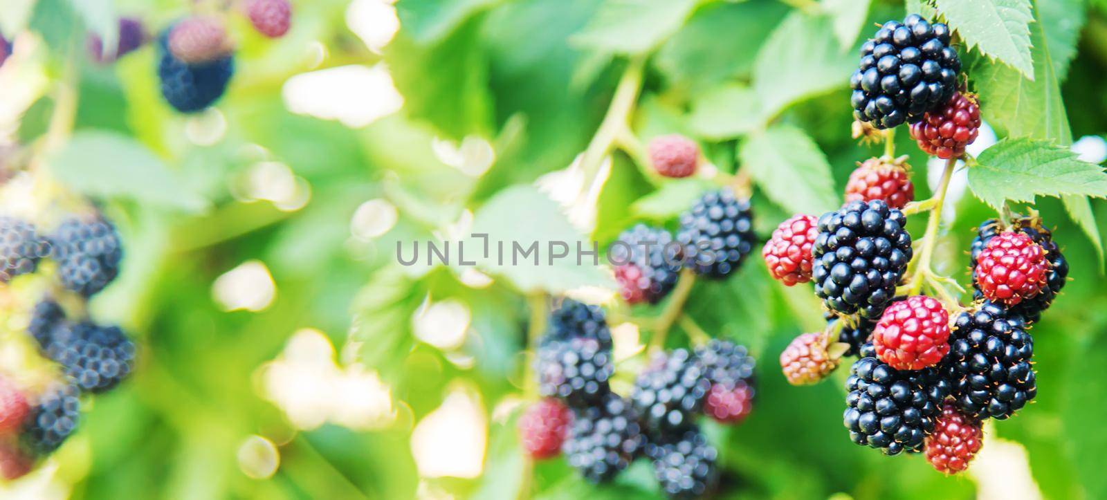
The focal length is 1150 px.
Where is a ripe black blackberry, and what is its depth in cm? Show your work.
Pixel: (861, 256)
Edge pixels: (845, 313), (876, 200)
Span in the image = sqrt((876 - 845)^2 + (313 - 200)^2) = 117 px
Physical span: about 2.4 cm
Distance from the camera = focal length * physical span / span in the image = 1150 * 2.4 / 117 = 23.6 cm
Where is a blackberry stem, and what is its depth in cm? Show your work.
Pixel: (932, 230)
Edge pixels: (915, 294), (951, 158)
Span in the image = sqrt((951 - 915)^2 + (294 - 158)^2) = 141 px
Physical span: about 2.9 cm
Distance from the camera = focal length * physical span / span in the image = 1150 * 2.9 / 141 = 23.7 cm
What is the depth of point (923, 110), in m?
0.236
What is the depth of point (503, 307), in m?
0.472
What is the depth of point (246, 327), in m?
0.511
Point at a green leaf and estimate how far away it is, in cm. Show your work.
Pixel: (122, 171)
Edge pixels: (57, 151), (207, 201)
Span in the image = sqrt((207 - 57)^2 + (201 - 151)^2) = 158 px
Physical span: about 5.1 cm
Distance from the camera = focal length * physical span / span in the image = 1150 * 5.1 / 158 = 37.1 cm
